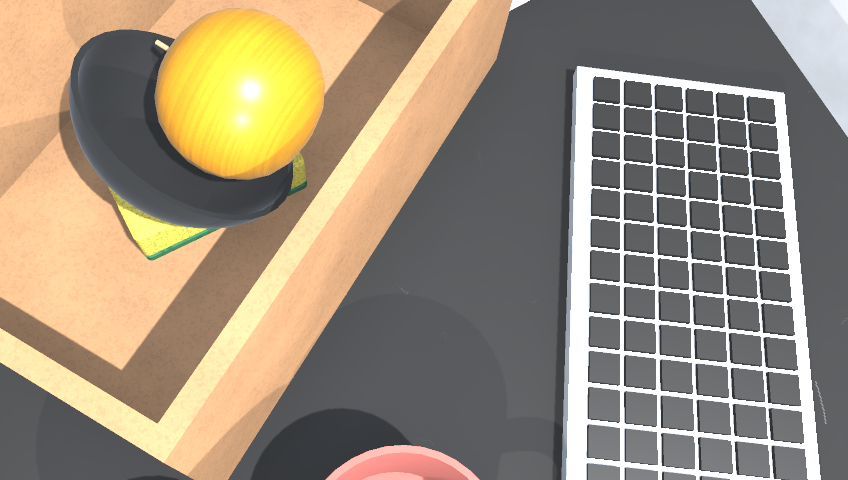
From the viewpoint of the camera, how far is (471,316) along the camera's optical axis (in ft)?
1.414

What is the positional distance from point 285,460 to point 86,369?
0.111 meters

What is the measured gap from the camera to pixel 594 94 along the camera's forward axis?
472 mm

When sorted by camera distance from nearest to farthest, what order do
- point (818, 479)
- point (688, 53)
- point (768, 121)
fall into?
1. point (818, 479)
2. point (768, 121)
3. point (688, 53)

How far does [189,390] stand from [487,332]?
18.6 cm

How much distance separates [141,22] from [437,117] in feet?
0.638

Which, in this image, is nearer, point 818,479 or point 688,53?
point 818,479

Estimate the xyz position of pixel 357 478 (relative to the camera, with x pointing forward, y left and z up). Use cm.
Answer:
(37.5, 3.2, -11.3)

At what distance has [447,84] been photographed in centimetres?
39.7

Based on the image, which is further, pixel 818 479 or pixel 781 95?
pixel 781 95

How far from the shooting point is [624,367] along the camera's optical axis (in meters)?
0.411

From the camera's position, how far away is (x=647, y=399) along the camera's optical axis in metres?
0.403

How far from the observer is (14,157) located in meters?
0.426

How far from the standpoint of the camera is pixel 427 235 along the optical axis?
44.7cm

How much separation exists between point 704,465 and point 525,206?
0.550ft

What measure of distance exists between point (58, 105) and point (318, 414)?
22.4 centimetres

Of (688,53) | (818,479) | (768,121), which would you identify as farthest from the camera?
(688,53)

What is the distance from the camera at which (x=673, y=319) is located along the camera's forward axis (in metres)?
0.421

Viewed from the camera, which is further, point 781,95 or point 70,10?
point 781,95

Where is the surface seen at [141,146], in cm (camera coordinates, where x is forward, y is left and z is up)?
(38.9, 13.9, 4.6)

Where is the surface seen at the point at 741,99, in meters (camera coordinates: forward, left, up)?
(0.479, -0.192, 0.085)

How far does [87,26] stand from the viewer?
1.403 feet

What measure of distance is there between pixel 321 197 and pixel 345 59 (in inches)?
7.49
